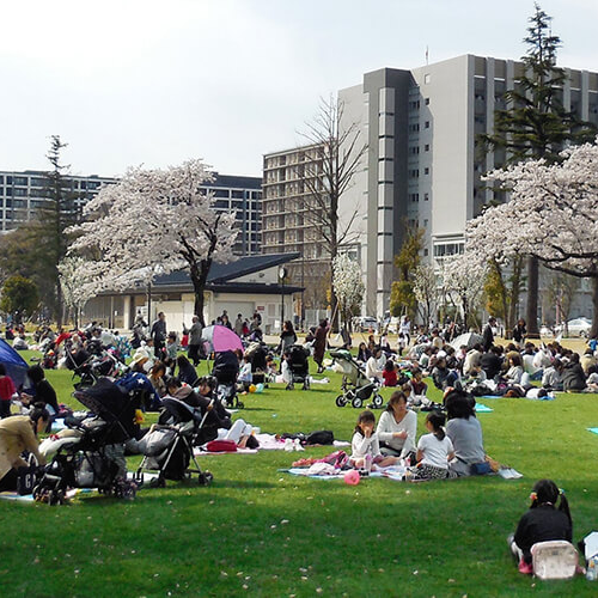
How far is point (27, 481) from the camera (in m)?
9.539
